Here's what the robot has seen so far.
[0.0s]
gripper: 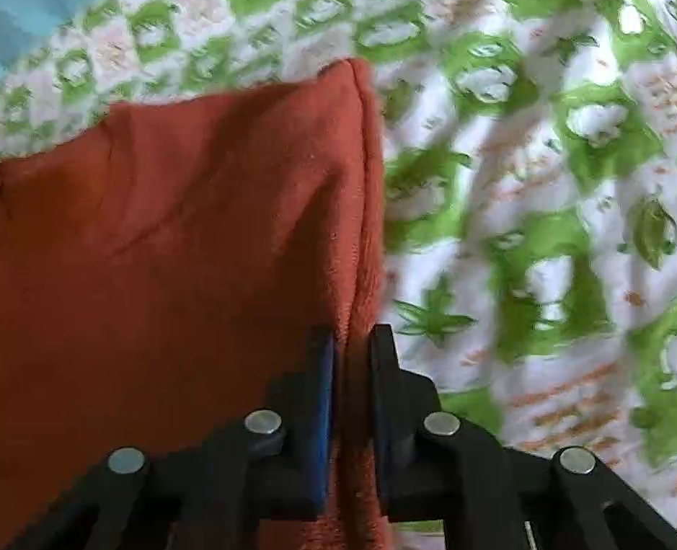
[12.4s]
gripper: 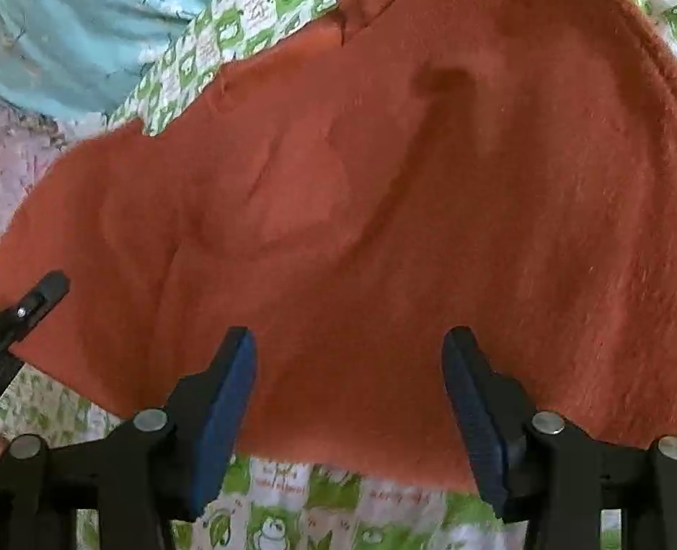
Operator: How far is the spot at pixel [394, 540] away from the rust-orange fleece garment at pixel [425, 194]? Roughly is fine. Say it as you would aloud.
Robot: fourteen centimetres
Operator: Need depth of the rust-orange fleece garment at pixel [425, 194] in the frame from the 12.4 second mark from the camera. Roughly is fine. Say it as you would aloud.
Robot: nineteen centimetres
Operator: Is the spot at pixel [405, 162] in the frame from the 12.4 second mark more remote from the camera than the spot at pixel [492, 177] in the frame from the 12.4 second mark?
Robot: yes
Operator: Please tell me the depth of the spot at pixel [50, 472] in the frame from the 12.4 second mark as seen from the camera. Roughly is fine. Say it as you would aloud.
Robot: seven centimetres
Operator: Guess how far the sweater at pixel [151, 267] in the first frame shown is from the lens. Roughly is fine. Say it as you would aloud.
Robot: twenty centimetres
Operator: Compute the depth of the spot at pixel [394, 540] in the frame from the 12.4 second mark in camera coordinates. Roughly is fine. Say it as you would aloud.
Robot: thirteen centimetres
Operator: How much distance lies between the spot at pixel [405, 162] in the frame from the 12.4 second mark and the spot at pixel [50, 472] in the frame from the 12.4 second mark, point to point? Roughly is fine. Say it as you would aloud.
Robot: nineteen centimetres
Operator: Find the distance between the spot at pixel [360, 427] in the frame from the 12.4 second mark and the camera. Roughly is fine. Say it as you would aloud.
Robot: seventeen centimetres
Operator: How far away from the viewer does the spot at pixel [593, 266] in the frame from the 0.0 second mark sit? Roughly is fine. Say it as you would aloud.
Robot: twelve centimetres
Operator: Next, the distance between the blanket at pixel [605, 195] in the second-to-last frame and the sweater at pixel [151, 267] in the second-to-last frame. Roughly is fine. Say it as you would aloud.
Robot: nineteen centimetres
